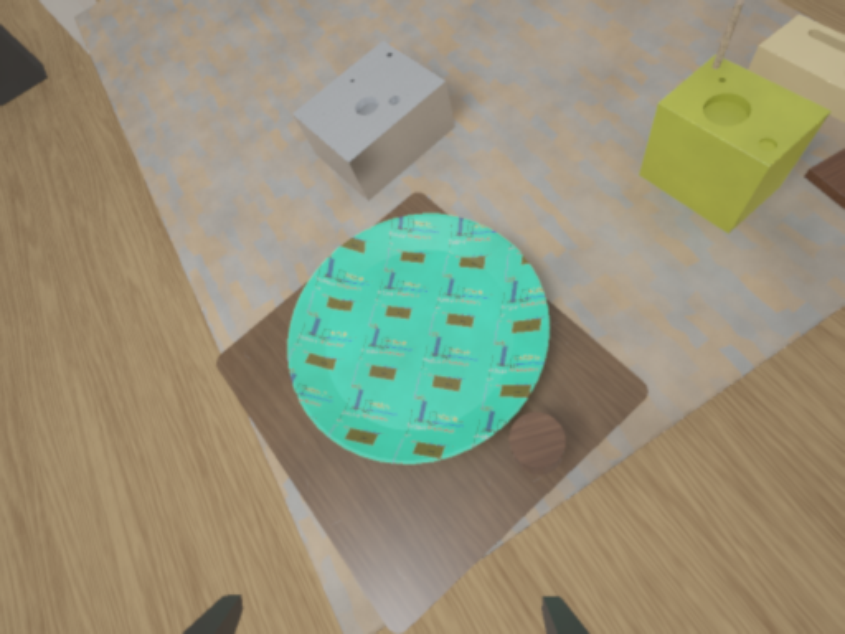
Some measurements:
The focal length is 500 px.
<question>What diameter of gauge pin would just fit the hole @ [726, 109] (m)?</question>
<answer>0.029 m</answer>
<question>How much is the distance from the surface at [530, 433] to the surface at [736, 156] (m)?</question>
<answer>0.228 m</answer>
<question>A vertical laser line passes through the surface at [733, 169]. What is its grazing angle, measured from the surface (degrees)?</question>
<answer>0 degrees</answer>
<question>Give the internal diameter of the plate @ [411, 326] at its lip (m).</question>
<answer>0.202 m</answer>
